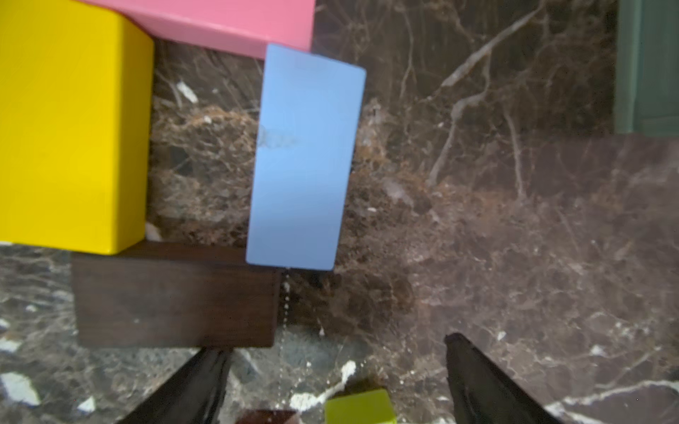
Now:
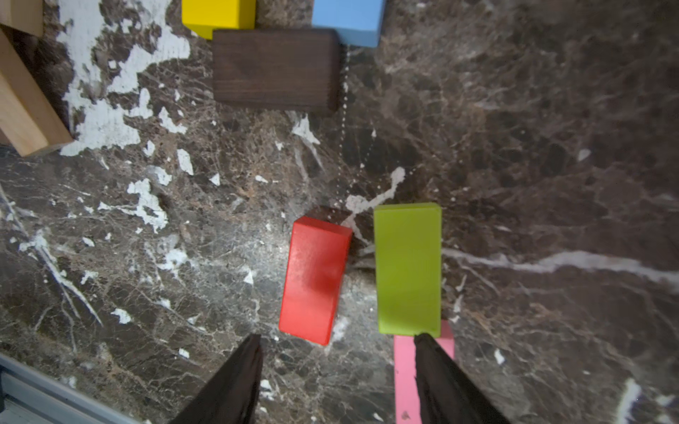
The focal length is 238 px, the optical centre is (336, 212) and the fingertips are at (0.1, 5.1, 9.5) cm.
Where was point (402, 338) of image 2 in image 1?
out of view
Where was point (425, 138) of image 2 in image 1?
[376, 333]
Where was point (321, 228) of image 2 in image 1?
out of view
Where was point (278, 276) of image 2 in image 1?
out of view
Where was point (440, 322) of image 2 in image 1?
out of view
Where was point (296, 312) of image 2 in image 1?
out of view
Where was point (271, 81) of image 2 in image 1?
[188, 324]
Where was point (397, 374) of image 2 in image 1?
out of view
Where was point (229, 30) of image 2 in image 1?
[104, 256]
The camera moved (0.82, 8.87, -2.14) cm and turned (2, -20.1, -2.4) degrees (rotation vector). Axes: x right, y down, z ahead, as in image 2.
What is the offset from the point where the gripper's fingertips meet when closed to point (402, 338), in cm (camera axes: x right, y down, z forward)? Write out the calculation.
In image 1: out of view, so can't triangulate
Depth by eye ≈ 12.1 cm
Right of the camera ≈ 3.4 cm
Down from the camera ≈ 6.0 cm
Offset = (right, down, depth) − fingertips = (3.4, 6.0, 12.1) − (0.1, 5.1, 9.5) = (3.3, 0.9, 2.6) cm
Between the fingers? no
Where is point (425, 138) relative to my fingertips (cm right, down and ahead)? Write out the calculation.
In image 1: (376, 333)
Lens distortion: small
Without the rotation = (376, 333) rotated by (-2, 20.1, 2.4) degrees = (467, 364)
Parallax in y = 364 − 138 = 226 px
Pixels from centre = 364 − 212 = 152 px
Depth = (focal length × move down − pixels from centre × move ahead) / parallax = (238 × 8.87 − 152 × (-2.14)) / 226 = (2111.06 − (-325.28)) / 226 = 2436.34 / 226 = 10.8 cm
Right of the camera ≈ 4.0 cm
Down from the camera ≈ -3.1 cm
Offset = (right, down, depth) − fingertips = (4.0, -3.1, 10.8) − (0.1, 5.1, 9.5) = (3.9, -8.2, 1.3) cm
Between the fingers? no
